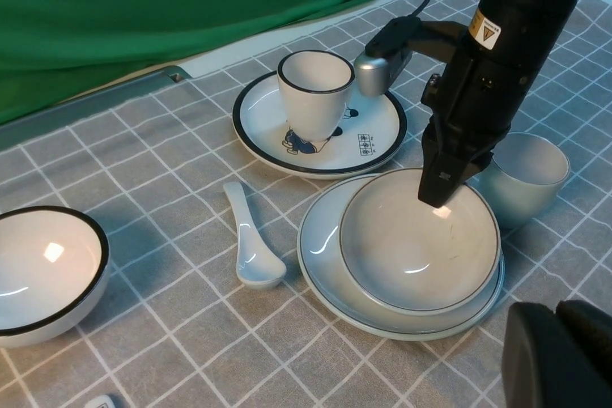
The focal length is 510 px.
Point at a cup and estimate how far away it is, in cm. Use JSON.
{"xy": [317, 75], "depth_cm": 52.7}
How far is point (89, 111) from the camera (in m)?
0.554
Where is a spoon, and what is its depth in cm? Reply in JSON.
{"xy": [259, 267], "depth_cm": 43.3}
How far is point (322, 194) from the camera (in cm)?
48.3
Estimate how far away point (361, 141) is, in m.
0.562
